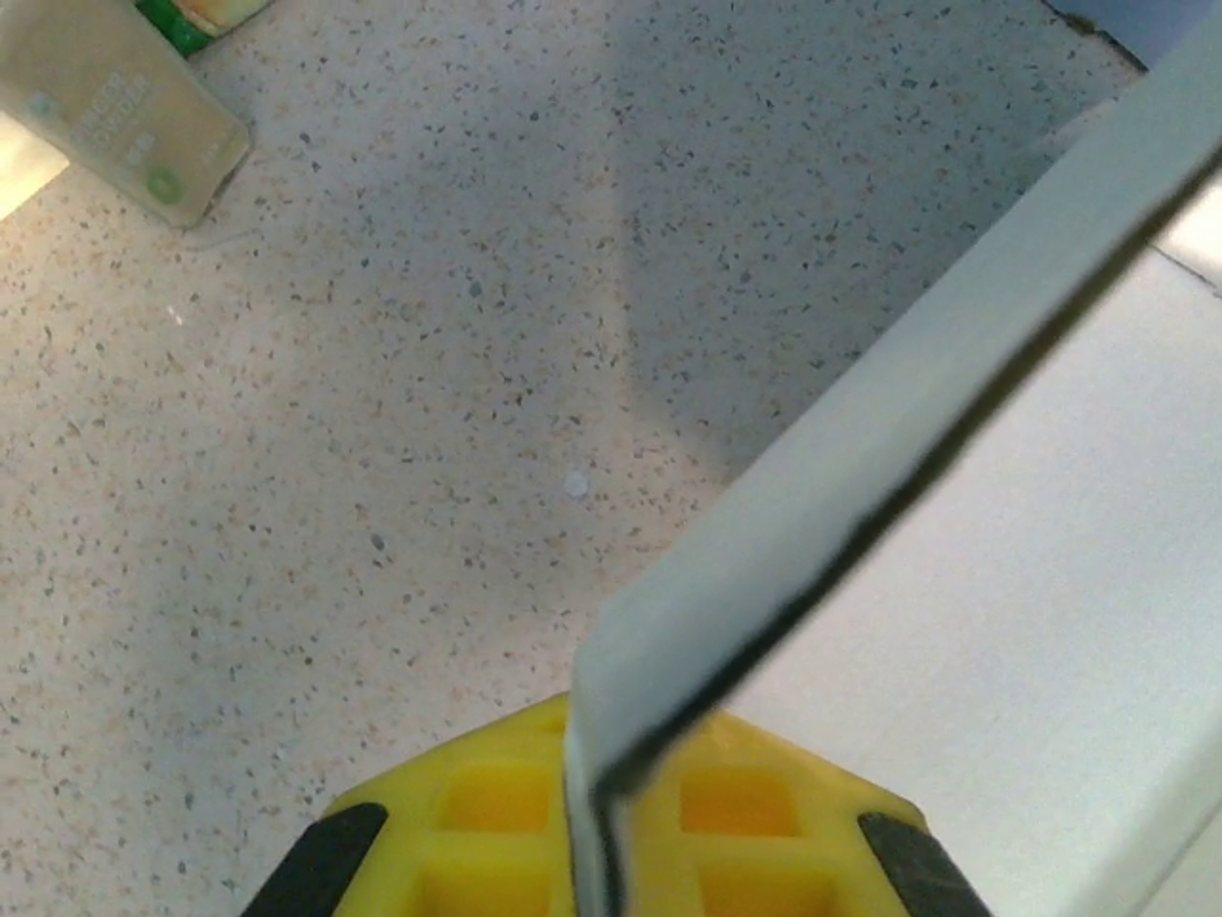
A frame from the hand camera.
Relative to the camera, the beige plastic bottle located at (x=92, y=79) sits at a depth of 19.3 centimetres.
